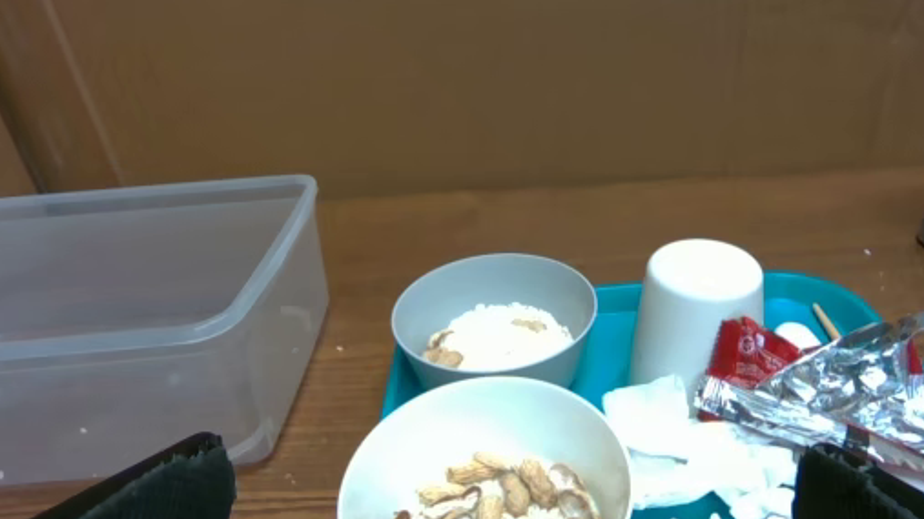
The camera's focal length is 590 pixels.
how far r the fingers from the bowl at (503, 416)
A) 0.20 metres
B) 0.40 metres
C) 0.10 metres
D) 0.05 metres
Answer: A) 0.20 metres
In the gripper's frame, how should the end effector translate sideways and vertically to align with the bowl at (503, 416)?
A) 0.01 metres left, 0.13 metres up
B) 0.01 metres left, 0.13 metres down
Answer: B) 0.01 metres left, 0.13 metres down
